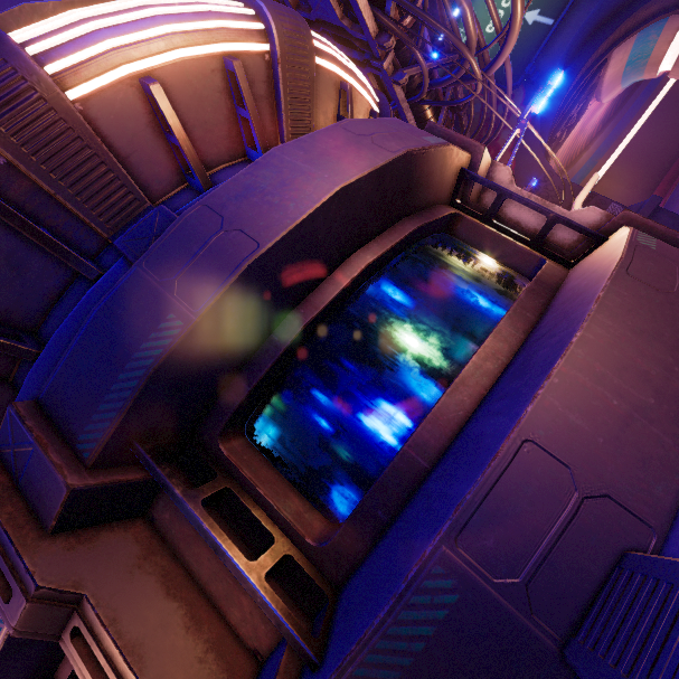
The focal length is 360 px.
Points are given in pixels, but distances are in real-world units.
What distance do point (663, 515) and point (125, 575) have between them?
277 cm

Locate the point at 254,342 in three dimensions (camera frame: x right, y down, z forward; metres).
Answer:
(-0.59, 0.02, 2.51)

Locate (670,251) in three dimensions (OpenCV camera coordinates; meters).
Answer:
(2.44, -0.65, 2.60)

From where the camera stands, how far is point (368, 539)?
2094 mm

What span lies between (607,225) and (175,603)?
4.68 meters

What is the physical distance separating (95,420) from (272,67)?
333 centimetres

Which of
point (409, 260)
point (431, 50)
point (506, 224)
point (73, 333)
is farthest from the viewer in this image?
point (431, 50)

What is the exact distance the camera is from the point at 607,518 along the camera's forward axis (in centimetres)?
147

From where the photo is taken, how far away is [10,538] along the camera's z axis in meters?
1.98

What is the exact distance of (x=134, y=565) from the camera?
2.23 metres

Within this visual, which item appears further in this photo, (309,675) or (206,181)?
(206,181)

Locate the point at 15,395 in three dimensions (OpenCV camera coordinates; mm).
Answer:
(-2569, 440, 2865)

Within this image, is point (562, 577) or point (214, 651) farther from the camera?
point (214, 651)

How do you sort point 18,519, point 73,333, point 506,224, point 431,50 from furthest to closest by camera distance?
point 431,50 → point 506,224 → point 73,333 → point 18,519

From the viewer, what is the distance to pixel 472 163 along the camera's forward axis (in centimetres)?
396

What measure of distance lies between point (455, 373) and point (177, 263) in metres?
2.00

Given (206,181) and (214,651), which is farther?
(206,181)

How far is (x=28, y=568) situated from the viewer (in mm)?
1913

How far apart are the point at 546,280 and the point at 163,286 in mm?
2932

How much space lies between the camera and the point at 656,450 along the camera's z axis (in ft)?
5.17

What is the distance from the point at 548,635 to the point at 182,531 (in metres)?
2.11

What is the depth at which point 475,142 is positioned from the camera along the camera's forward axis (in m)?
3.90

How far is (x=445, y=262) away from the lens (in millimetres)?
3187
